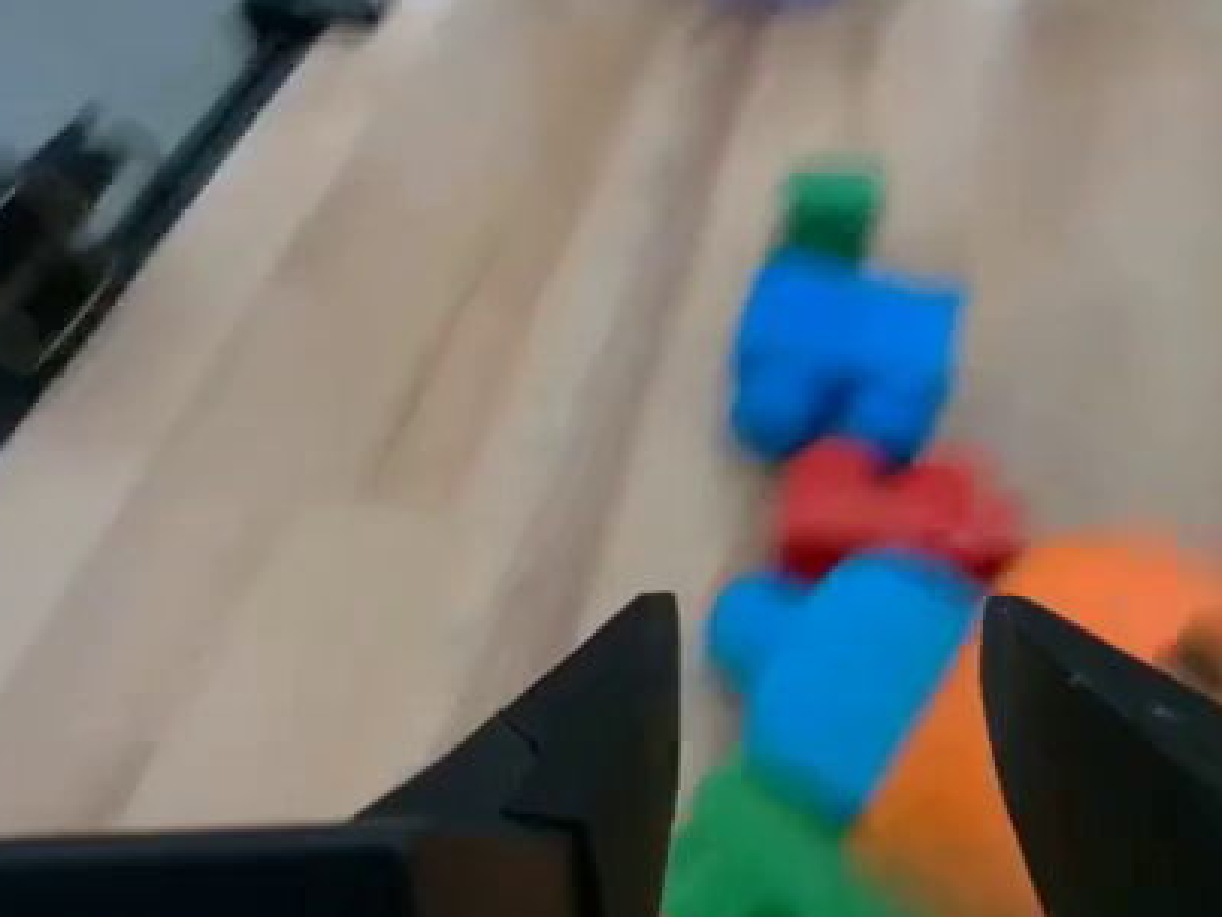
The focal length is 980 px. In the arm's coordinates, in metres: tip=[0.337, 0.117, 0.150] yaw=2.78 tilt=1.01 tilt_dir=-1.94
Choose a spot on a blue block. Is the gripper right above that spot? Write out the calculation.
Blue block: pixel (833, 649)
Spot straight below the gripper: (786, 899)
Gap right in the picture ≈ 0.012 m
Gap up in the picture ≈ 0.054 m
Picture right, in the arm's axes = (cos(yaw), sin(yaw)) = (cos(2.78), sin(2.78)) = (-0.935, 0.354)
Picture up, in the arm's axes = (-sin(yaw), cos(yaw)) = (-0.354, -0.935)
Move = gap right × picture right + gap up × picture up = 0.012 × (-0.935, 0.354) + 0.054 × (-0.354, -0.935) = (-0.030, -0.046) m
New position = tip + move = (0.337, 0.117) + (-0.030, -0.046) = (0.307, 0.071) m
Distance to move = √((-0.030)² + (-0.046)²) = 0.055 m
Lined up (within 0.02 m)? 0.055 ≥ 0.02, so no
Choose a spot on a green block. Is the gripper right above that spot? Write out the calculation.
Green block: pixel (833, 195)
Spot straight below the gripper: (786, 899)
Gap right in the picture ≈ 0.018 m
Gap up in the picture ≈ 0.213 m
Picture right, in the arm's axes = (cos(yaw), sin(yaw)) = (cos(2.78), sin(2.78)) = (-0.935, 0.354)
Picture up, in the arm's axes = (-sin(yaw), cos(yaw)) = (-0.354, -0.935)
Move = gap right × picture right + gap up × picture up = 0.018 × (-0.935, 0.354) + 0.213 × (-0.354, -0.935) = (-0.092, -0.193) m
New position = tip + move = (0.337, 0.117) + (-0.092, -0.193) = (0.245, -0.076) m
Distance to move = √((-0.092)² + (-0.193)²) = 0.214 m
Lined up (within 0.02 m)? 0.214 ≥ 0.02, so no
